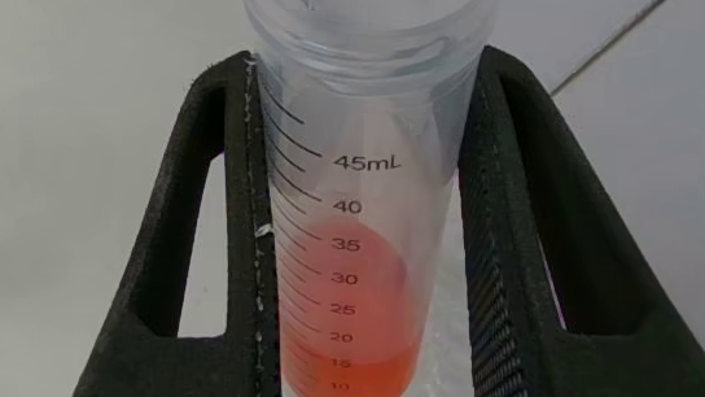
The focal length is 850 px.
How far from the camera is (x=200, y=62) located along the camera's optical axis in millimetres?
440

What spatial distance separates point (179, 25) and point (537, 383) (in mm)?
395

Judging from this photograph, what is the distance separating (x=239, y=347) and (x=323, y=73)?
0.122 feet

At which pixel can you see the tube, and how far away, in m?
[362,182], 0.119 m

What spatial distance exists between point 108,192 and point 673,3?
0.268m

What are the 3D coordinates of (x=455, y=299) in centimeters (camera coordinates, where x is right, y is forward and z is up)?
(5.1, 44.0, -5.0)

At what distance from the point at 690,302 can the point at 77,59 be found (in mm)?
348

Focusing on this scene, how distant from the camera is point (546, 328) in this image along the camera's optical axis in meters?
0.085

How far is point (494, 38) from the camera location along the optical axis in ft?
1.436

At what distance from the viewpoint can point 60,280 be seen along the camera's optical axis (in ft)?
1.171

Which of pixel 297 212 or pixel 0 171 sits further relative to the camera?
pixel 0 171

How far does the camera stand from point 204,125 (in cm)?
11.8

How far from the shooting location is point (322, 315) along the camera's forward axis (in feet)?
0.465

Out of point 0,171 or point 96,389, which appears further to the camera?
point 0,171

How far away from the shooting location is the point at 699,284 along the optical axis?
46.4 centimetres

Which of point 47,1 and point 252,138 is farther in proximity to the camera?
point 47,1

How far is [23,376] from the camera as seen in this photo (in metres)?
0.334

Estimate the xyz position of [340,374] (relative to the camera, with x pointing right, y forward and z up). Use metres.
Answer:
(-0.003, 0.155, -0.031)
